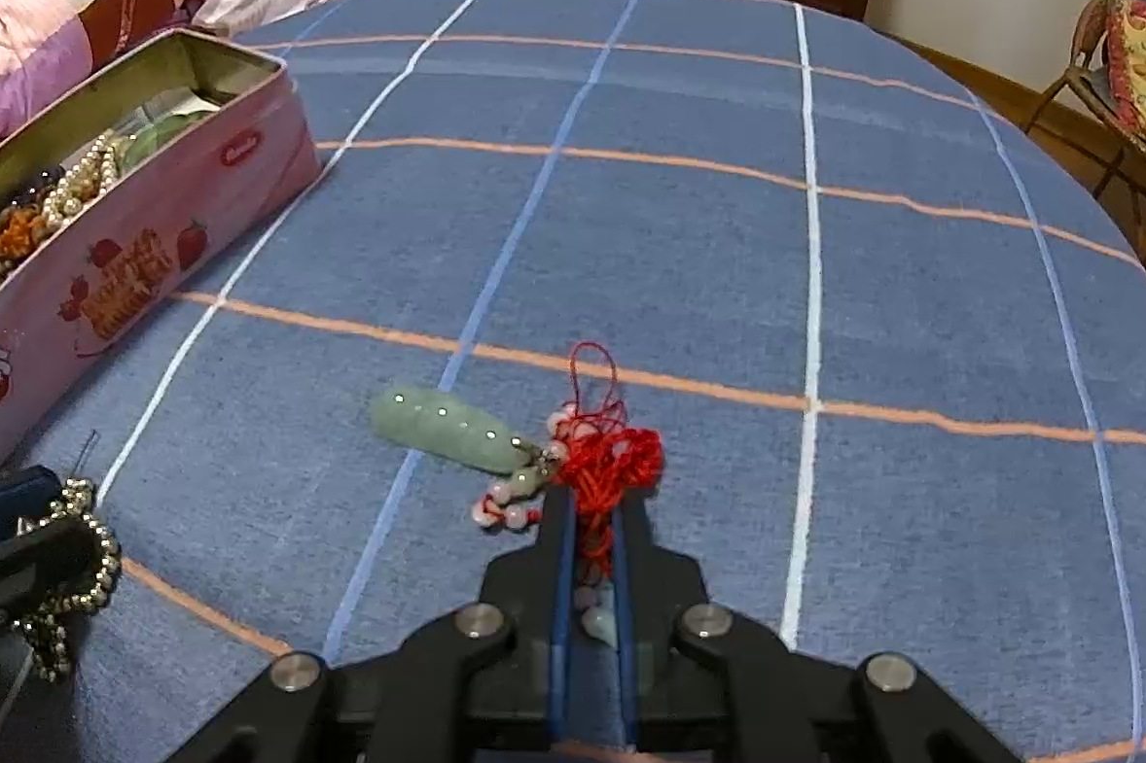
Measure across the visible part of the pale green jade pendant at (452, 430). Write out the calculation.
Actual size ≈ 1.5 cm
Edges: (444, 457), (462, 400)
Size in the image = √((462 - 444)² + (457 - 400)²) = 60 px
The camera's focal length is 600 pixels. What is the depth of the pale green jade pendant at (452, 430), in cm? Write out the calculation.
Depth = focal length · actual size / size in the image = 600 · 1.5 / 60 = 15.0 cm
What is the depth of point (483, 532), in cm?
12.6
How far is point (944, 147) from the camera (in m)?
0.203
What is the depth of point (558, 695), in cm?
6.8
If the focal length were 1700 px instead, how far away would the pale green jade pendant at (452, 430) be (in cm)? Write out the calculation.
Depth = focal length · actual size / size in the image = 1700 · 1.5 / 60 = 42.5 cm
